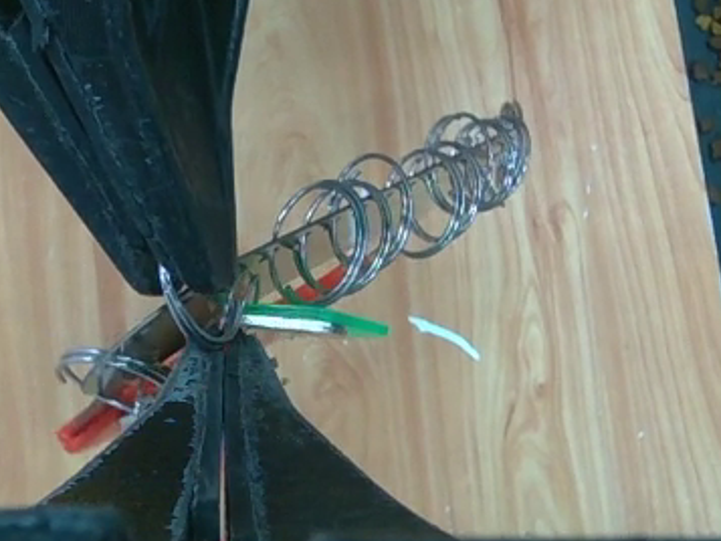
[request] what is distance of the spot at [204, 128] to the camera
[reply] 122 millimetres
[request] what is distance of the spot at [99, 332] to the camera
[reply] 415 millimetres
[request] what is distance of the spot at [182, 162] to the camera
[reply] 113 millimetres
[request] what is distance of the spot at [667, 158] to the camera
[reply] 377 millimetres
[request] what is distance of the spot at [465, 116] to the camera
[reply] 387 millimetres
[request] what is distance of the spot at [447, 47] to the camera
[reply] 395 millimetres
